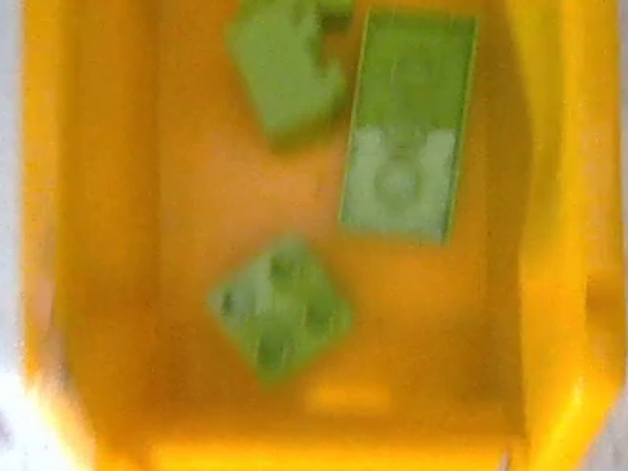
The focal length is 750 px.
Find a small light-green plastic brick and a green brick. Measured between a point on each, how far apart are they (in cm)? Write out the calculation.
Small light-green plastic brick: at (416, 63), depth ≈ 21.0 cm
Green brick: at (281, 310), depth ≈ 20.5 cm
Gap in the image plane ≈ 8.0 cm
Depth gap = 21.0 - 20.5 = 0.5 cm
Distance = sqrt(gap in the image plane^2 + depth gap^2) = sqrt(8.0^2 + 0.5^2) = 8.0 cm
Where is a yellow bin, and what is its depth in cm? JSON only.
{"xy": [471, 386], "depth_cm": 21.7}
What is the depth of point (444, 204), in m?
0.21
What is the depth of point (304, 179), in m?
0.22
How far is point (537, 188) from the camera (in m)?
0.17
